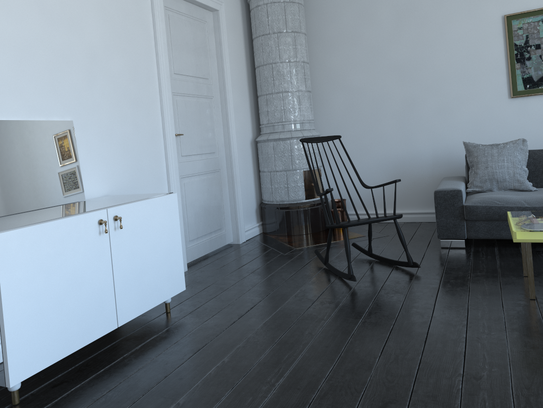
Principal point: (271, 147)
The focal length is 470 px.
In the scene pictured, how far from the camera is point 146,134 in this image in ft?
11.7

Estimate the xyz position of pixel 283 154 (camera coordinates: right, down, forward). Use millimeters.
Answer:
(125, 69, 4896)

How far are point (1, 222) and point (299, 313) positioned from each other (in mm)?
4331

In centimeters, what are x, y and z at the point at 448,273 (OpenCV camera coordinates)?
(121, 85, 318)

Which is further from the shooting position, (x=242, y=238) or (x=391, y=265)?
(x=242, y=238)

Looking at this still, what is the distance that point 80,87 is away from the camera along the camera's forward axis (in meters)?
3.01

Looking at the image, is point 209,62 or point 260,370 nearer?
point 260,370

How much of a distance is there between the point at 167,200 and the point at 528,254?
208 cm

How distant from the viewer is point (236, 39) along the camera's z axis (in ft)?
16.5

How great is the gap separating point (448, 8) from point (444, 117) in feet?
3.67

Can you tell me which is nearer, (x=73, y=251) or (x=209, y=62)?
(x=73, y=251)

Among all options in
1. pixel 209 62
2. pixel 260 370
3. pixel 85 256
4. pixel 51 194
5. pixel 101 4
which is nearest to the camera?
pixel 260 370

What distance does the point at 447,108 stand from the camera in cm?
484

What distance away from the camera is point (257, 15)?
502 cm

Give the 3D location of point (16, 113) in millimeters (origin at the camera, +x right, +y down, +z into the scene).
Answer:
(-1409, -189, 2582)

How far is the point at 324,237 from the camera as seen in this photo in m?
4.66

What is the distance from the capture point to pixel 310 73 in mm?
5439

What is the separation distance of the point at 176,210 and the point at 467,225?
2338mm

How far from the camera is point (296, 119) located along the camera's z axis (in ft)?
16.2

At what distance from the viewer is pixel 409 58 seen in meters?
4.97

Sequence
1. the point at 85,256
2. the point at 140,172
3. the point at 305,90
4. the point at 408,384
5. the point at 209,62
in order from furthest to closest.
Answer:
the point at 305,90, the point at 209,62, the point at 140,172, the point at 85,256, the point at 408,384

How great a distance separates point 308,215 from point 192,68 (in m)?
1.92

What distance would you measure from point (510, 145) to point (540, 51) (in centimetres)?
105
